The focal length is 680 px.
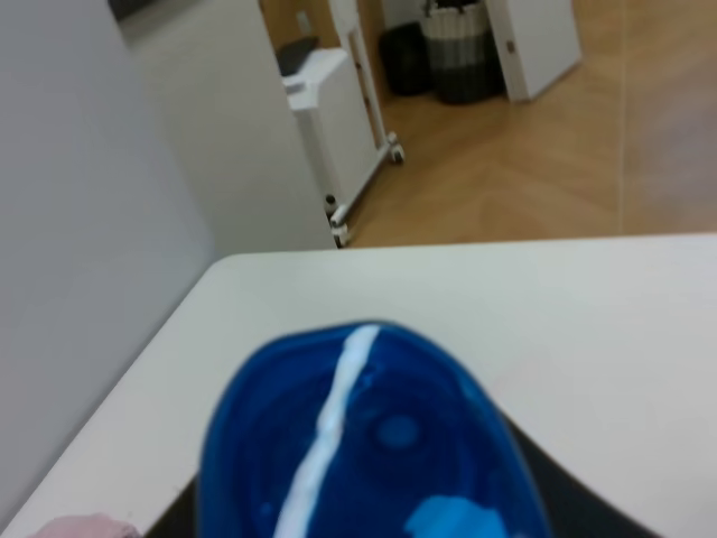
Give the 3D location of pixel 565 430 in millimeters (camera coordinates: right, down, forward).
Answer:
(141, 110, 480)

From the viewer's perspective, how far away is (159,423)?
583 millimetres

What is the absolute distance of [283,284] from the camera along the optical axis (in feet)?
2.41

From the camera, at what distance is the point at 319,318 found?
664 mm

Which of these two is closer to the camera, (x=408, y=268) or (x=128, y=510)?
(x=128, y=510)

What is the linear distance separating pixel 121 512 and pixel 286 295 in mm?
279

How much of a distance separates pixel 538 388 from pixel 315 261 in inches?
12.69

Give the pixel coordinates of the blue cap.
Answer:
[371,443]

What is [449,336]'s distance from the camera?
1.959 ft

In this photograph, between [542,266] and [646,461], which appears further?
[542,266]

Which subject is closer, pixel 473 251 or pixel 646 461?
pixel 646 461

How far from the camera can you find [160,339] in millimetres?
693

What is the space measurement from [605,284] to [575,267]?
0.04m

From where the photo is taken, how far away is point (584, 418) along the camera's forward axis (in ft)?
1.59

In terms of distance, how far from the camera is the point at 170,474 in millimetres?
526

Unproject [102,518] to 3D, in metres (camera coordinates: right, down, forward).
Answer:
(-0.189, 0.176, 0.496)

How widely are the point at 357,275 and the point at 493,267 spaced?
0.14m

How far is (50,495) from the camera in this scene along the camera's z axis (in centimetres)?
52.8
